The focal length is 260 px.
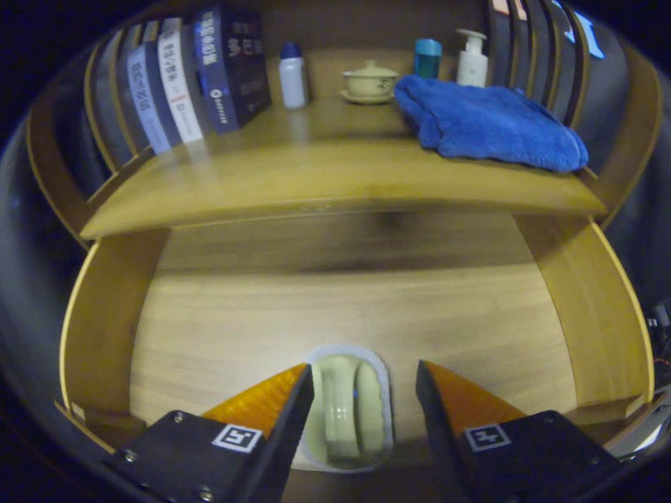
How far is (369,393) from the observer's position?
165mm

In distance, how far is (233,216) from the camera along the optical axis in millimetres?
177

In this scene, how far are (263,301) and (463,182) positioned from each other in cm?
22.5

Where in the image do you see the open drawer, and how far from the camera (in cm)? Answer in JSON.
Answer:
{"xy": [349, 325], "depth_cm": 23.6}

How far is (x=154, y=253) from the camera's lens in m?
0.308

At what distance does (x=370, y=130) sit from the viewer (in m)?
0.243

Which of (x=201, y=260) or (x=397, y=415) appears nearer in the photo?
(x=397, y=415)

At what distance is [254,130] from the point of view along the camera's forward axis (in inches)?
11.09

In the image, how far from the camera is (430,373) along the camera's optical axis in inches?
4.52

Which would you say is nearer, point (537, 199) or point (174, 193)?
point (537, 199)

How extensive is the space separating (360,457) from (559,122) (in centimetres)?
38.1

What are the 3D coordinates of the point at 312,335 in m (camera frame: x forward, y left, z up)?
(0.232, 0.023, -0.089)

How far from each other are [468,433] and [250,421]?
0.080 metres

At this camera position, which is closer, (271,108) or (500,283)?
(500,283)

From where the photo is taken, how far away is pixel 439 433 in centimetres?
6.8

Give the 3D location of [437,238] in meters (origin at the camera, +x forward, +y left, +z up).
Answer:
(0.294, -0.119, 0.019)

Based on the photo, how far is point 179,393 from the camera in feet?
0.628

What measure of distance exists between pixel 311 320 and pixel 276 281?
0.066 meters
